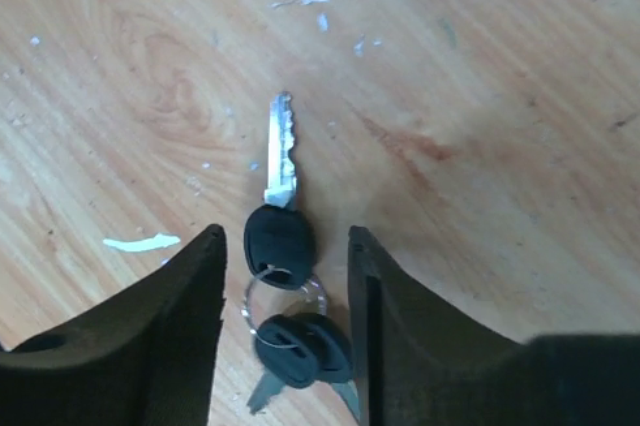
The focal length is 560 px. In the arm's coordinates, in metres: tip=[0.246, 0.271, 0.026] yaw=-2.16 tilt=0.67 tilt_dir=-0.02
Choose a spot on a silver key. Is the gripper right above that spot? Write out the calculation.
Silver key: at (280, 192)
Spot straight below the gripper: (297, 232)
Gap right in the image ≈ -0.007 m
Gap up in the image ≈ 0.010 m
Image right, in the arm's axes = (cos(yaw), sin(yaw)) = (cos(-2.16), sin(-2.16)) = (-0.556, -0.831)
Image up, in the arm's axes = (-sin(yaw), cos(yaw)) = (0.831, -0.556)
Move = gap right × image right + gap up × image up = -0.007 × (-0.556, -0.831) + 0.010 × (0.831, -0.556) = (0.012, 0.000) m
New position = tip + move = (0.246, 0.271) + (0.012, 0.000) = (0.258, 0.271) m
Length of the move = √(0.012² + 0.000²) = 0.012 m
Lined up (within 0.02 m)? 0.012 < 0.02, so yes
